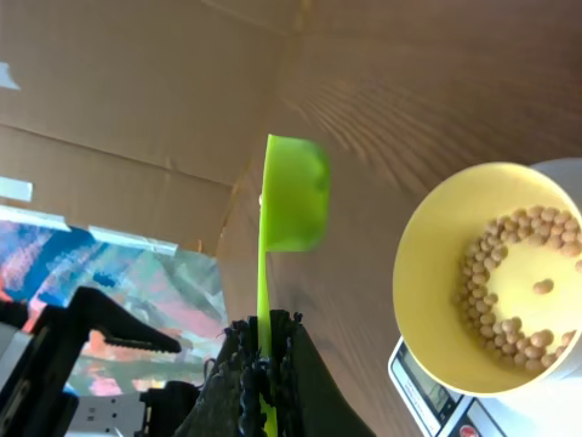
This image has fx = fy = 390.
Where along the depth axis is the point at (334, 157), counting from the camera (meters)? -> 0.571m, roughly.
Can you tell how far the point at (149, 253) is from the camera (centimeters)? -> About 105.7cm.
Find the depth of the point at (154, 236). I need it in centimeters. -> Roughly 103.3cm.
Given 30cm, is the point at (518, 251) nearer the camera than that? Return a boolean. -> True
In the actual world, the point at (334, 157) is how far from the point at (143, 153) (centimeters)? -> Looks like 55.0cm.
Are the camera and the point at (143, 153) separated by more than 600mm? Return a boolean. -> True
